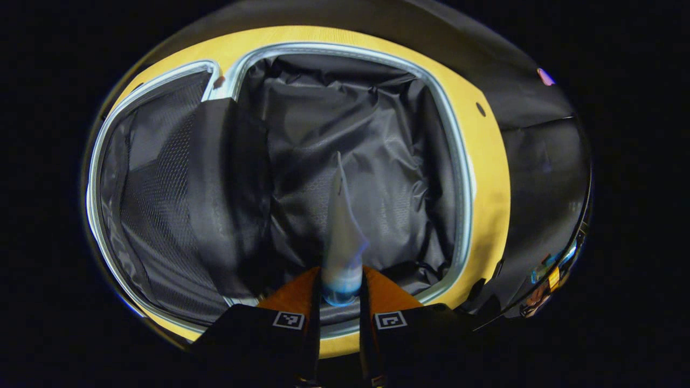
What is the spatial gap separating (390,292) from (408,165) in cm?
14.4

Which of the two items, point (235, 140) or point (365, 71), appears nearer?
point (235, 140)

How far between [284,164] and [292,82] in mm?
107

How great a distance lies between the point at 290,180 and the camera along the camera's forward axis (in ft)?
0.489

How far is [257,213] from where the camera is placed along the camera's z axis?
118 mm

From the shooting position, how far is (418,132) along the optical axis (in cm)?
17.0

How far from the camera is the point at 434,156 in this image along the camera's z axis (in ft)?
0.510

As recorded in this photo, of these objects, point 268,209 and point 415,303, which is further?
point 268,209

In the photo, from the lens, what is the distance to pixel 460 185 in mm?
135

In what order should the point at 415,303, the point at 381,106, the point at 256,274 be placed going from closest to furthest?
the point at 415,303
the point at 256,274
the point at 381,106

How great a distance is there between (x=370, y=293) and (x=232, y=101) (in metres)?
0.174

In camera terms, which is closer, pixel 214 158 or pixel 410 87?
pixel 214 158

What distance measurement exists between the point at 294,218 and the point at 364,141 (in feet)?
0.368

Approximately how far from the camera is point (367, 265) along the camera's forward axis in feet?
0.546

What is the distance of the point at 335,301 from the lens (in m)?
0.106

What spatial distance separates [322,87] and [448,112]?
139 mm

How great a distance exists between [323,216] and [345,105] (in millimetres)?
136

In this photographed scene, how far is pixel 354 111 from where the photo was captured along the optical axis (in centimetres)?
16.6

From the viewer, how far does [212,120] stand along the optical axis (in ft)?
0.256

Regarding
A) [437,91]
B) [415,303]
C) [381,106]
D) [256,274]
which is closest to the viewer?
[415,303]

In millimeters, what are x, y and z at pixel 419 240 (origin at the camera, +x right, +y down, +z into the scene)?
(86, 57, 176)

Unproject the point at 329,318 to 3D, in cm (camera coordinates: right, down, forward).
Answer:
(-1.4, 13.2, 12.2)

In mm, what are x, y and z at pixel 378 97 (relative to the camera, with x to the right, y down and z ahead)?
(42, -137, 174)
